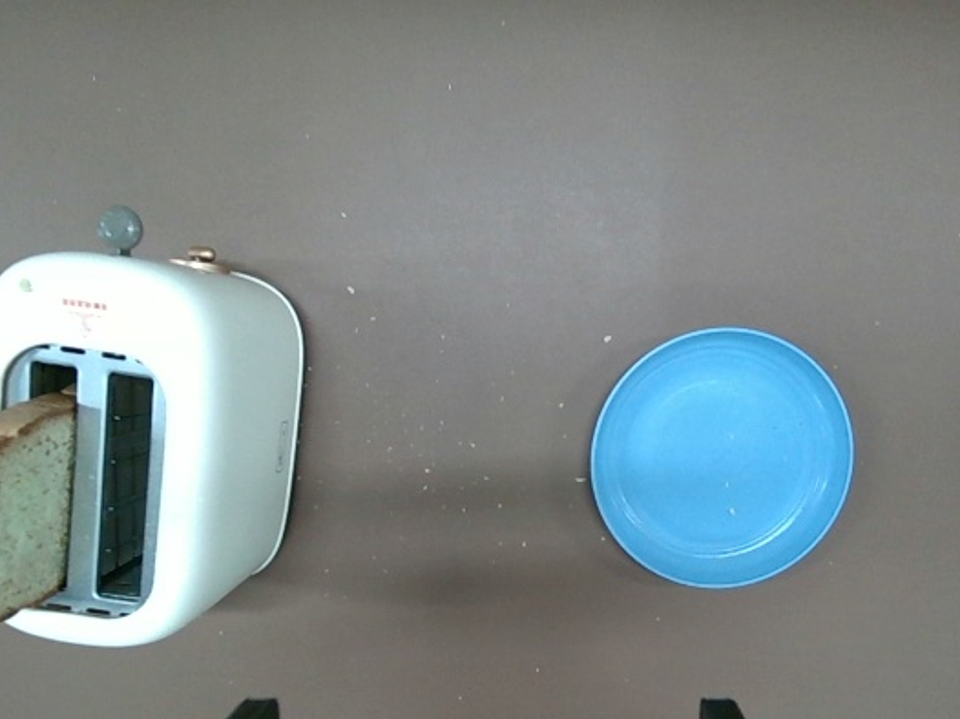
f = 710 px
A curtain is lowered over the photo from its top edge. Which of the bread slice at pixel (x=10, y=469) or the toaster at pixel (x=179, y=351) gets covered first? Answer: The toaster
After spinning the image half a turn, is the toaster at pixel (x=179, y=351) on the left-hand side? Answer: No
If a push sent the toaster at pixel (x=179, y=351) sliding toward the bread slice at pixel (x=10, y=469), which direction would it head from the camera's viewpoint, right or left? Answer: Left
